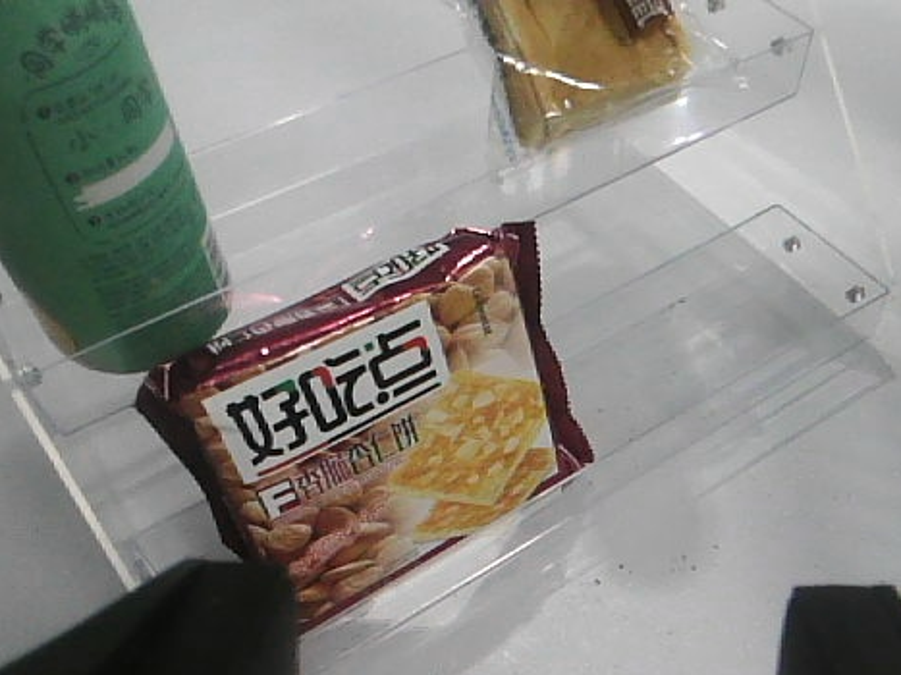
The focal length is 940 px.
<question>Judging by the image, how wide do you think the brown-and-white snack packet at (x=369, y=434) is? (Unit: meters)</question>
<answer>The real width of the brown-and-white snack packet at (x=369, y=434) is roughly 0.134 m.</answer>
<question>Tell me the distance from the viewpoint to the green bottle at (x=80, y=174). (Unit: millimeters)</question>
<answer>The distance between the lens and the green bottle at (x=80, y=174) is 270 mm.</answer>
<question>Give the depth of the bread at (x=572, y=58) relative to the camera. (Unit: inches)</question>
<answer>The camera sees the bread at (x=572, y=58) at a depth of 14.4 in.</answer>
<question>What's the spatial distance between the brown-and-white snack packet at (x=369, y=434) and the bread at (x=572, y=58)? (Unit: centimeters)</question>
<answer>The distance from the brown-and-white snack packet at (x=369, y=434) to the bread at (x=572, y=58) is 16.4 cm.</answer>
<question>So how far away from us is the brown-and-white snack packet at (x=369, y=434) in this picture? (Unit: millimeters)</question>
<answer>The brown-and-white snack packet at (x=369, y=434) sits 331 mm from the camera.</answer>
